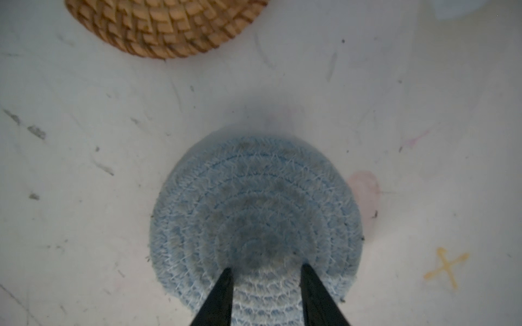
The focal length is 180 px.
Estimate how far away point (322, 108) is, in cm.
8.9
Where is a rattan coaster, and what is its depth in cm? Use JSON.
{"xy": [166, 25], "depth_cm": 8.4}
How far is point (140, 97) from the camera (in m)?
0.09
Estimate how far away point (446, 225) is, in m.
0.10
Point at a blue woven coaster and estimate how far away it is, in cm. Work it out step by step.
Pixel: (254, 203)
Edges: (150, 215), (362, 247)
Apparent span = √((362 − 150)² + (247 − 215)²) = 214 px
Actual span ≈ 11.4 cm
Distance = focal length × actual span / apparent span = 180 × 11.4 / 214 = 9.6 cm
